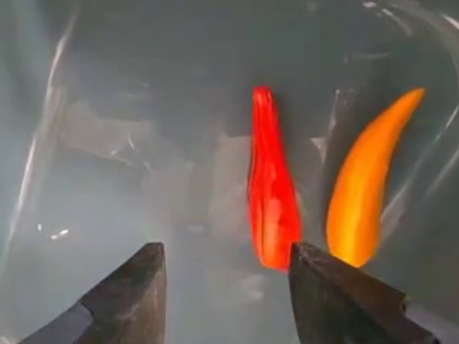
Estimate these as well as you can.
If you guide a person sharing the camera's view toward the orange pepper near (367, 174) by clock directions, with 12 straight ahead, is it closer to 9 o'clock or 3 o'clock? 3 o'clock.
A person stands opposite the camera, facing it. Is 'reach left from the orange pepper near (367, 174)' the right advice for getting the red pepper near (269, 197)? No.
